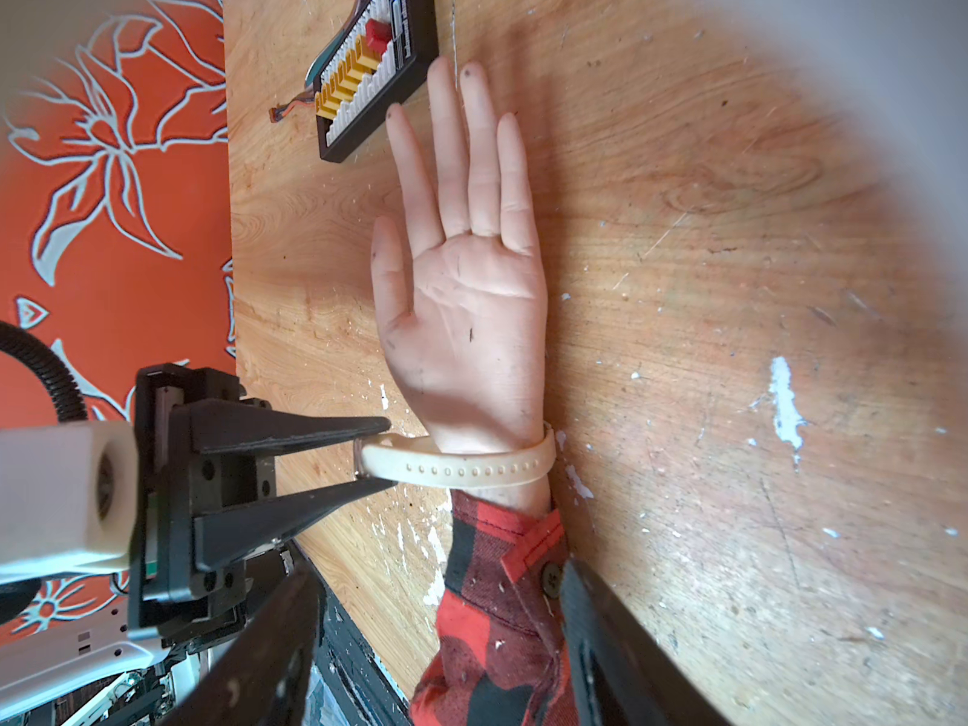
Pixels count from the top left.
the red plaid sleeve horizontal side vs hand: right
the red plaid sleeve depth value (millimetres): 188
